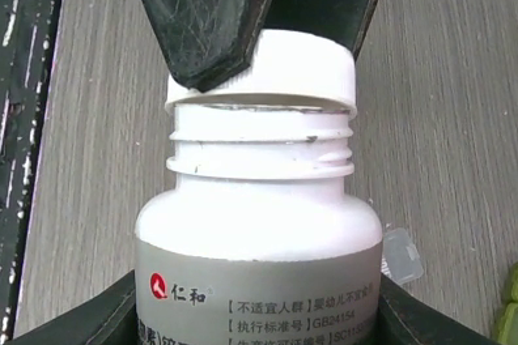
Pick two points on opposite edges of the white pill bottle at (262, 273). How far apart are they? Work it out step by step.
Physical size ≈ 4.6 cm
Edges: (136, 273), (378, 273)
Apparent size = 378 - 136 = 242 px
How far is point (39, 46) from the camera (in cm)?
32.8
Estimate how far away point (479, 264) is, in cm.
31.8
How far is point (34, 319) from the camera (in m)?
0.280
